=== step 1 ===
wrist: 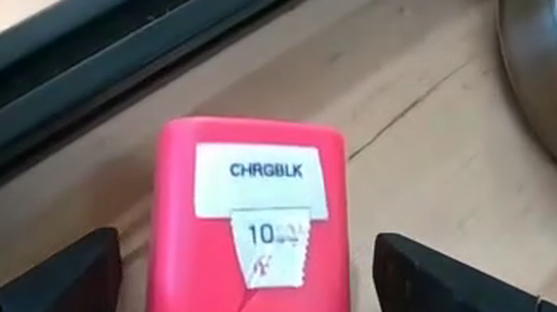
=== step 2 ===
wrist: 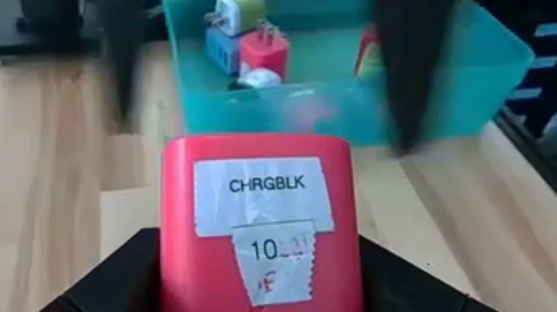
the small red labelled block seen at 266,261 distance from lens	7.9 cm
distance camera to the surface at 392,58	11.0 cm
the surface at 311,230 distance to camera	8.2 cm
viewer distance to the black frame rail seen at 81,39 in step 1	9.6 cm
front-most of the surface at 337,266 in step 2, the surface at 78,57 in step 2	The surface at 337,266 in step 2
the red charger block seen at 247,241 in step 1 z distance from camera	8.2 cm
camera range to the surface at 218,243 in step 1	8.1 cm
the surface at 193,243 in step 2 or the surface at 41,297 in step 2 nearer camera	The surface at 193,243 in step 2
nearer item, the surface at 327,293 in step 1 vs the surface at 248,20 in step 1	The surface at 327,293 in step 1
